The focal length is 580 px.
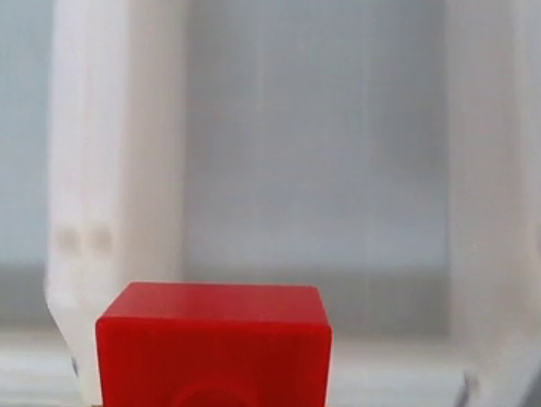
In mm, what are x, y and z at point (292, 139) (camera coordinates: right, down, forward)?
(8, -25, 227)

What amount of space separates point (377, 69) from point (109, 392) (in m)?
0.186

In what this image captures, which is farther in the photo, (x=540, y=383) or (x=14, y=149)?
(x=14, y=149)

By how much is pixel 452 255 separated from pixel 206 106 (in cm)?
10.9

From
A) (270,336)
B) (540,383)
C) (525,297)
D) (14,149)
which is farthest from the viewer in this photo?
(14,149)

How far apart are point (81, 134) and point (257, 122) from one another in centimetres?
8.9

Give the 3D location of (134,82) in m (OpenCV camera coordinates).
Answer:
(-0.038, -0.034, 0.162)

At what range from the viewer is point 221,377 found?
66mm

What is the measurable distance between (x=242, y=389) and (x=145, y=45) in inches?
5.19

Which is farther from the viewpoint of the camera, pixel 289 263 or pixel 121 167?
pixel 289 263

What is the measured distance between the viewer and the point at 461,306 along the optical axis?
20.4cm

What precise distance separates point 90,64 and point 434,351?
133mm

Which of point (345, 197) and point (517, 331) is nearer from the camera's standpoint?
point (517, 331)

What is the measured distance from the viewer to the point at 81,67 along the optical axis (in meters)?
0.155

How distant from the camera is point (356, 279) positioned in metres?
0.220

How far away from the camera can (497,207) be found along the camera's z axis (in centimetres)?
16.5

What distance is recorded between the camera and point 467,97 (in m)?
0.197

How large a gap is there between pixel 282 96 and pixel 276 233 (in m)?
0.053

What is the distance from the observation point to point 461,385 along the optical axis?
17.5 cm

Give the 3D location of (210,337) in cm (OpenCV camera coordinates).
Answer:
(-0.7, 1.5, 6.4)

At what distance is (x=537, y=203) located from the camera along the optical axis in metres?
0.144

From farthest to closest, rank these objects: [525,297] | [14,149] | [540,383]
[14,149]
[540,383]
[525,297]

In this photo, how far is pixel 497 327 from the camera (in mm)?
163
